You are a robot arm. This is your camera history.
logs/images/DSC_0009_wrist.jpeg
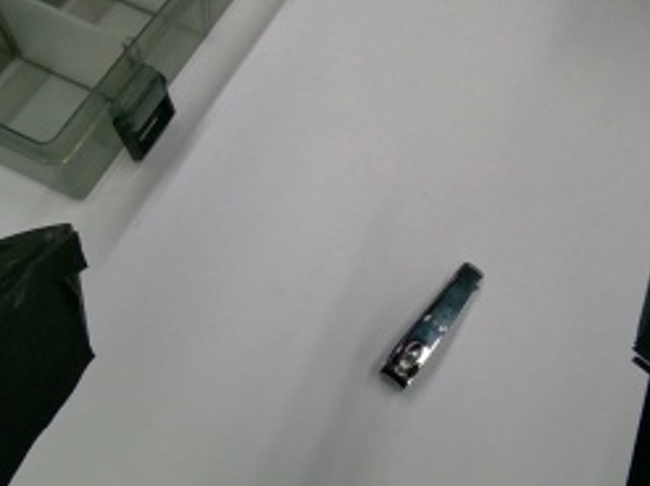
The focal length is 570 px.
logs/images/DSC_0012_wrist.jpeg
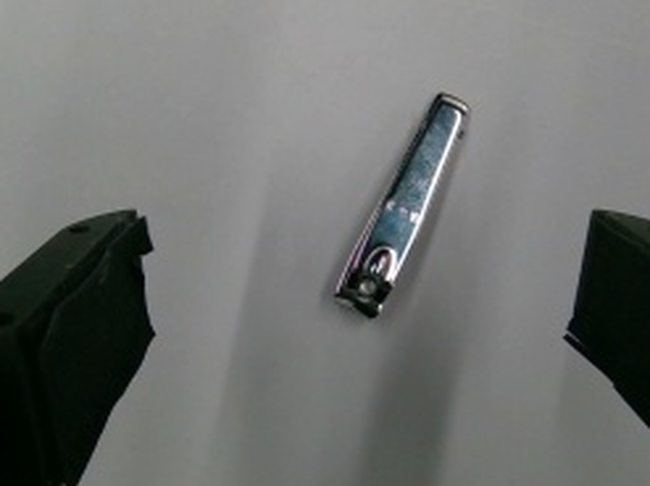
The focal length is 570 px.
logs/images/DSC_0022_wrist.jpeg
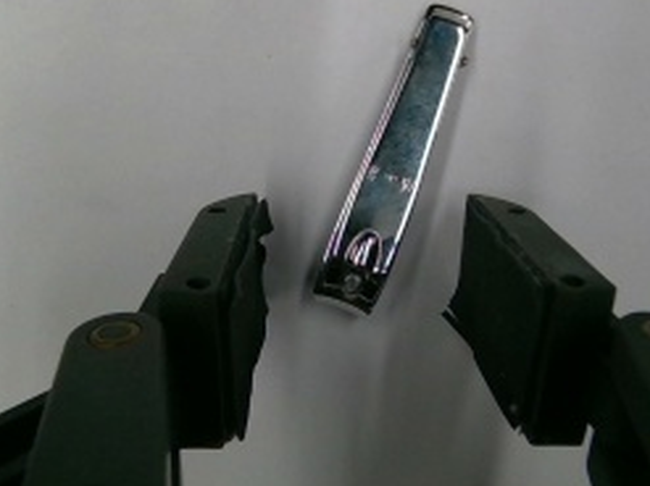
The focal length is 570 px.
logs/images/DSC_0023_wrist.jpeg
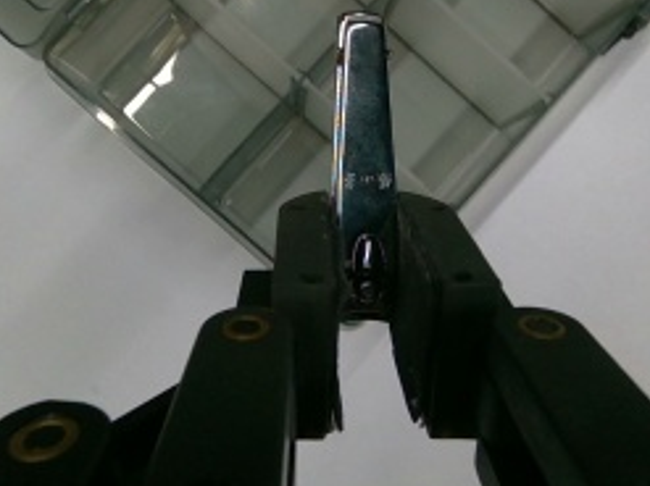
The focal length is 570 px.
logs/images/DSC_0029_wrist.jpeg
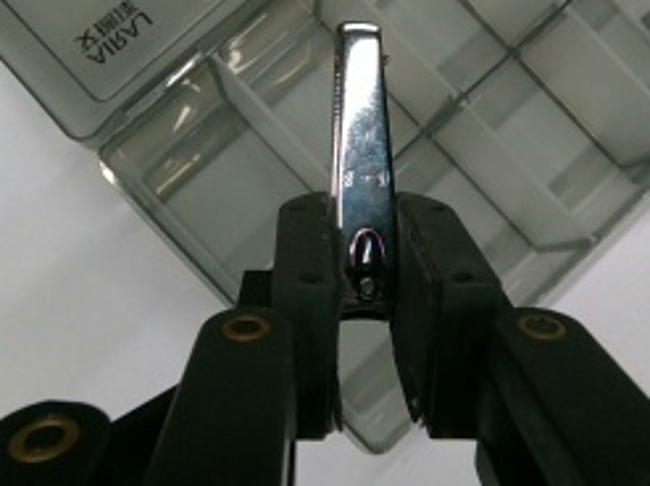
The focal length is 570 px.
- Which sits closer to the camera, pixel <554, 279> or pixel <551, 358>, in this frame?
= pixel <551, 358>
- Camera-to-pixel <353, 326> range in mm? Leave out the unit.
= 216
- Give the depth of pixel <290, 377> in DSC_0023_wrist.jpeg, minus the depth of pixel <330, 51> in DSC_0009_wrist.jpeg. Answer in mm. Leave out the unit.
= -195
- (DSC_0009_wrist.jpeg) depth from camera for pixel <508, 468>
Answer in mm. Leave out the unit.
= 197
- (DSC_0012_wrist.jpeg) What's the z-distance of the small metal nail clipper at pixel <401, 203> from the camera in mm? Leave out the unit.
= 134
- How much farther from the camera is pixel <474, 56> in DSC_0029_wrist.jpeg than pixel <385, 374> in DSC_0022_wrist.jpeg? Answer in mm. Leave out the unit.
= 111
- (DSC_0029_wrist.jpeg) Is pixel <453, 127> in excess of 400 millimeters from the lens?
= no
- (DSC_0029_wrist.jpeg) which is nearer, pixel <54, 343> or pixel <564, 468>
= pixel <564, 468>
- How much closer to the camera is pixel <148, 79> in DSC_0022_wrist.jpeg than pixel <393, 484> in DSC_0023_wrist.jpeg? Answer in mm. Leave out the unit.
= 112
